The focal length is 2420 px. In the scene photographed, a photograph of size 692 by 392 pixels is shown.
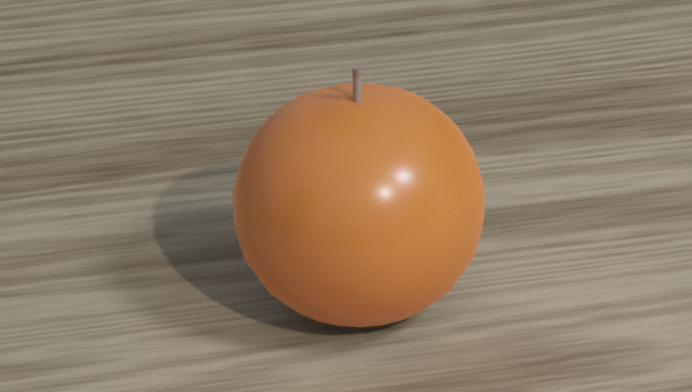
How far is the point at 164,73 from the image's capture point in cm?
82.8

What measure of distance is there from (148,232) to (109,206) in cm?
2.1

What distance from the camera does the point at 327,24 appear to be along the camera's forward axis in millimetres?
861

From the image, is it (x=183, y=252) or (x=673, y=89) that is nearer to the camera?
(x=183, y=252)

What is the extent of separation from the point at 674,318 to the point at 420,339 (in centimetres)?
7.3

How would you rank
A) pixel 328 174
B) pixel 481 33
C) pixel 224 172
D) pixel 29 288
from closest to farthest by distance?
pixel 328 174, pixel 29 288, pixel 224 172, pixel 481 33

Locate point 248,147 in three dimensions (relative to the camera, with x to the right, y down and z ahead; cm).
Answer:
(-2.7, -1.4, 67.6)

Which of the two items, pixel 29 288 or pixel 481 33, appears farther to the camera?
pixel 481 33

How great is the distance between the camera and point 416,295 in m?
0.662

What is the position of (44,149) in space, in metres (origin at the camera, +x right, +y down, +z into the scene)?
(-0.097, -0.015, 0.781)

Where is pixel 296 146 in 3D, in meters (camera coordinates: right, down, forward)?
(-0.013, -0.013, 0.655)

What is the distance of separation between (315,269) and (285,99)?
0.543 feet

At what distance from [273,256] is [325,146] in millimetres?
34

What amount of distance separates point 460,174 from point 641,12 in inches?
8.87

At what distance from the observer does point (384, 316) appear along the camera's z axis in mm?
666

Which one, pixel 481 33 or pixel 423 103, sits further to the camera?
pixel 481 33

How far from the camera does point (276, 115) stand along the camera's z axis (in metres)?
0.673

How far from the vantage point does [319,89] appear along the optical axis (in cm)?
68.0

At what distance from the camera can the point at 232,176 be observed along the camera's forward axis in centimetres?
76.4

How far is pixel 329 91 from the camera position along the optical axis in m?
0.673

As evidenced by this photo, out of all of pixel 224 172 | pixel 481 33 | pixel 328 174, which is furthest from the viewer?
pixel 481 33

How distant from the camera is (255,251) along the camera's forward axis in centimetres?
66.5
